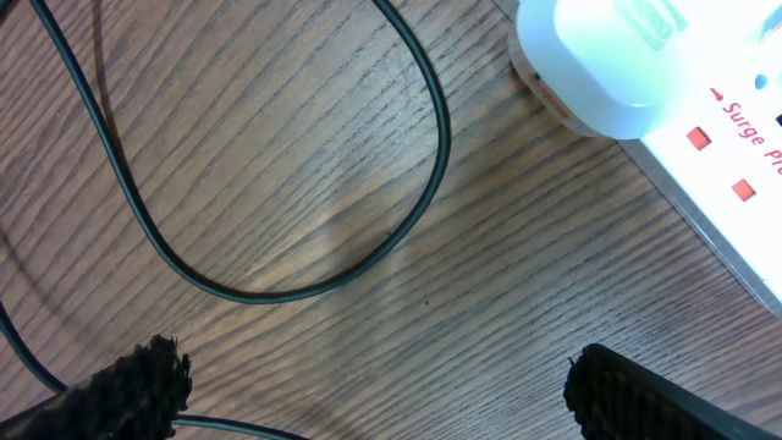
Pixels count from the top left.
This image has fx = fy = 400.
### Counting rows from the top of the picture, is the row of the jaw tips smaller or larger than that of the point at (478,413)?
smaller

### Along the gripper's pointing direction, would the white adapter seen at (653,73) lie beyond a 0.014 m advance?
yes

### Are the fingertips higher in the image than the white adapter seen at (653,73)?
no

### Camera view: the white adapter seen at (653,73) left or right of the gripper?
right

